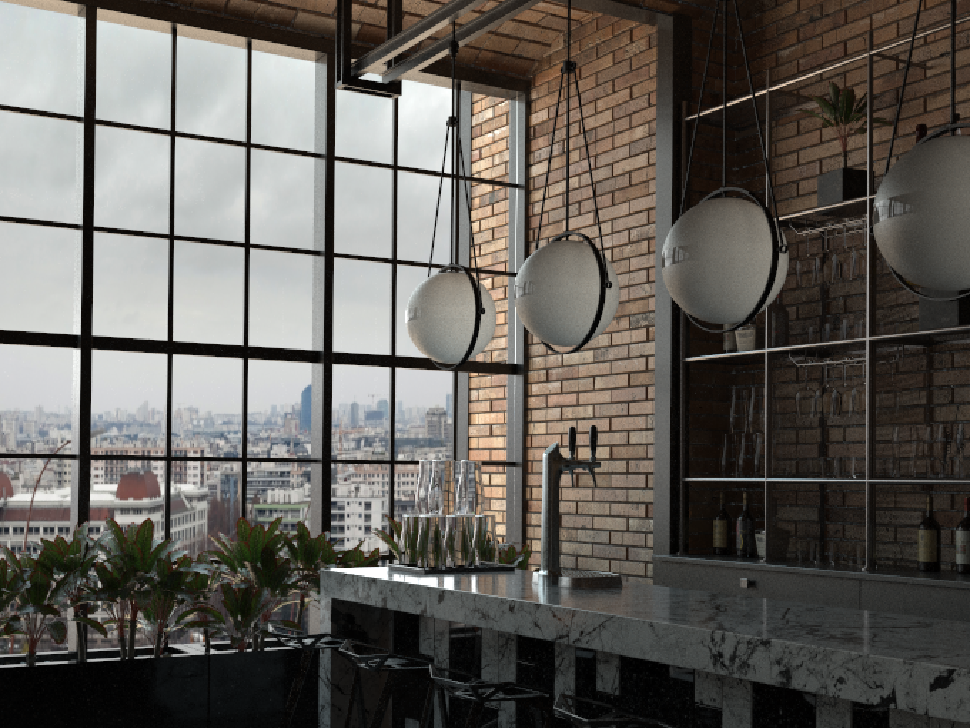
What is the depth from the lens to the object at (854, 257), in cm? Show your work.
Opposite edges: (852, 226), (853, 280)
Actual span parallel to the image plane ≈ 23.1 cm
Span in pixels = √((853 − 852)² + (280 − 226)²) = 54 px
Focal length ≈ 1270 px
Distance = focal length × actual span ÷ span in pixels = 1270 × 23.1 ÷ 54 = 543.3 cm
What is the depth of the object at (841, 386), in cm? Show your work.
Opposite edges: (843, 357), (841, 414)
Actual span parallel to the image plane ≈ 23.6 cm
Span in pixels = √((843 − 841)² + (414 − 357)²) = 57 px
Distance = focal length × actual span ÷ span in pixels = 1270 × 23.6 ÷ 57 = 525.8 cm
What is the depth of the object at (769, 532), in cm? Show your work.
Opposite edges: (766, 502), (766, 561)
Actual span parallel to the image plane ≈ 26.8 cm
Span in pixels = 561 − 502 = 59 px
Distance = focal length × actual span ÷ span in pixels = 1270 × 26.8 ÷ 59 = 576.9 cm
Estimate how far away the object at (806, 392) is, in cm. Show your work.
Opposite edges: (806, 362), (806, 418)
Actual span parallel to the image plane ≈ 24.1 cm
Span in pixels = 418 − 362 = 56 px
Distance = focal length × actual span ÷ span in pixels = 1270 × 24.1 ÷ 56 = 546.6 cm
